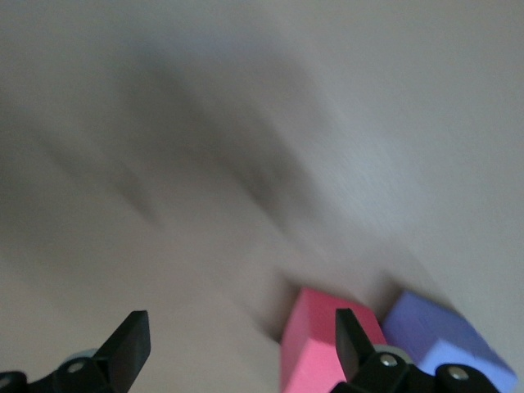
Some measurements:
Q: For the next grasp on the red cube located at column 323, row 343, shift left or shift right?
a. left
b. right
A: b
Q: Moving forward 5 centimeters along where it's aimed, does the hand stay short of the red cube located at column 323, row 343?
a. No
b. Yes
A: a
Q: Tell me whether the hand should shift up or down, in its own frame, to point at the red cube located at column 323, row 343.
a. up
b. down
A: b
